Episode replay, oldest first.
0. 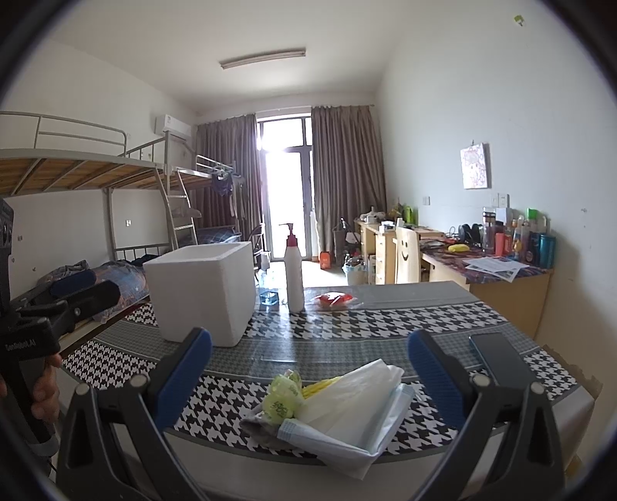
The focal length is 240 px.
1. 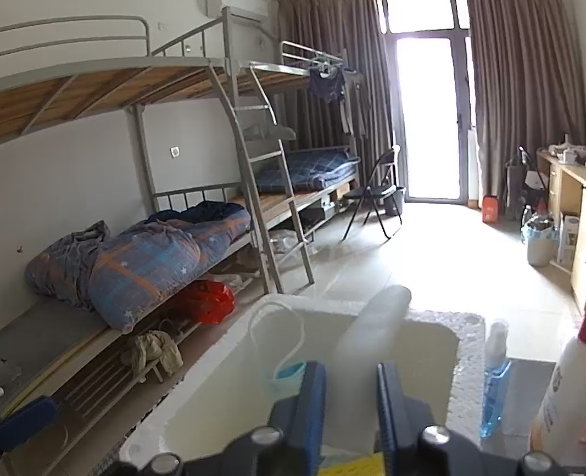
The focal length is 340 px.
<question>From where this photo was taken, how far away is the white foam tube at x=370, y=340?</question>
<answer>~123 millimeters</answer>
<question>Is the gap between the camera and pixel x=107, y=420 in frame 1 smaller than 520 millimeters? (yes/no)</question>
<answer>No</answer>
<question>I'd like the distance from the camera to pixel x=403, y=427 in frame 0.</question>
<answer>~200 millimeters</answer>
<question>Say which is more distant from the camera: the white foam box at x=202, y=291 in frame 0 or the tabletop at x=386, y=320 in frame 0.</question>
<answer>The tabletop</answer>
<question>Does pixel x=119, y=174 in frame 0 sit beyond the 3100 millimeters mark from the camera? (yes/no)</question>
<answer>No</answer>
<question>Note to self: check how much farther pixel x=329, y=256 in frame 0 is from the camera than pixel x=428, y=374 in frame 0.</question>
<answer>~3711 millimeters</answer>
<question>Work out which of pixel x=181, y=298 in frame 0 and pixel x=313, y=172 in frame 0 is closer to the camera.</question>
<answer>Pixel x=181, y=298 in frame 0</answer>
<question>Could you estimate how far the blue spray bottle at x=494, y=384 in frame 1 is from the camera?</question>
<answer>~236 millimeters</answer>
